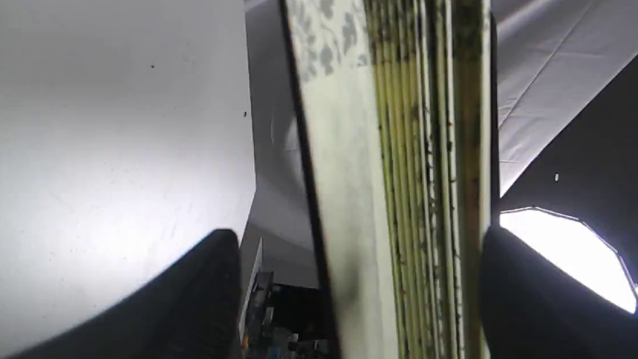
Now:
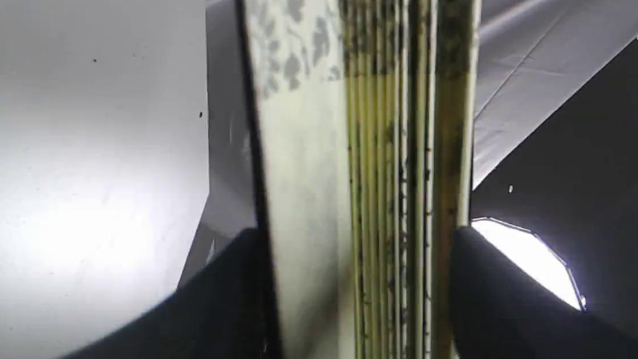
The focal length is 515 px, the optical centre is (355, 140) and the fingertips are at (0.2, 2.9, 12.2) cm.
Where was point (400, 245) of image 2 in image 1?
[429, 210]
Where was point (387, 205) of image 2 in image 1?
[416, 175]
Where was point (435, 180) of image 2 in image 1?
[458, 152]
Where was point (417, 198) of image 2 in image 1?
[442, 167]
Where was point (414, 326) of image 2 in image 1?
[446, 281]
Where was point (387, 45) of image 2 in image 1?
[408, 34]
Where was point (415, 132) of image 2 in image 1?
[438, 109]
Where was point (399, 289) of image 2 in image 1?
[430, 249]
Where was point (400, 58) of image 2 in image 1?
[421, 45]
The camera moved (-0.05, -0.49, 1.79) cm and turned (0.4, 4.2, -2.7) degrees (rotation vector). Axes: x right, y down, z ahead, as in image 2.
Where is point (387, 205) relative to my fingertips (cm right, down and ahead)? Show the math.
Same point in image 1: (416, 175)
Lens distortion: small
Corrected for the turn = (416, 175) rotated by (-0.4, -4.2, 2.7) degrees = (376, 180)
Parallax in y = 180 − 205 = -25 px
Pixels from centre = 180 − 140 = 40 px
Depth = (focal length × move down − pixels from centre × move ahead) / parallax = (515 × (-0.49) − 40 × 1.79) / (-25) = (-252.35 − 71.6) / (-25) = -323.95 / (-25) = 13.0 cm
Right of the camera = (x − centre x) × depth / focal length = (387 − 355) × 13.0 / 515 = 0.8 cm
Down from the camera = (y − centre y) × depth / focal length = (205 − 140) × 13.0 / 515 = 1.6 cm
Offset = (right, down, depth) − fingertips = (0.8, 1.6, 13.0) − (0.2, 2.9, 12.2) = (0.6, -1.3, 0.8) cm
Between the fingers? maybe
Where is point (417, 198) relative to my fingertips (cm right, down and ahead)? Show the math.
Same point in image 1: (442, 167)
Lens distortion: small
Corrected for the turn = (442, 167) rotated by (-0.4, -4.2, 2.7) degrees = (402, 173)
Parallax in y = 173 − 198 = -25 px
Pixels from centre = 173 − 140 = 33 px
Depth = (focal length × move down − pixels from centre × move ahead) / parallax = (515 × (-0.49) − 33 × 1.79) / (-25) = (-252.35 − 59.07) / (-25) = -311.42 / (-25) = 12.5 cm
Right of the camera = (x − centre x) × depth / focal length = (417 − 355) × 12.5 / 515 = 1.5 cm
Down from the camera = (y − centre y) × depth / focal length = (198 − 140) × 12.5 / 515 = 1.4 cm
Offset = (right, down, depth) − fingertips = (1.5, 1.4, 12.5) − (0.2, 2.9, 12.2) = (1.3, -1.5, 0.3) cm
Between the fingers? maybe
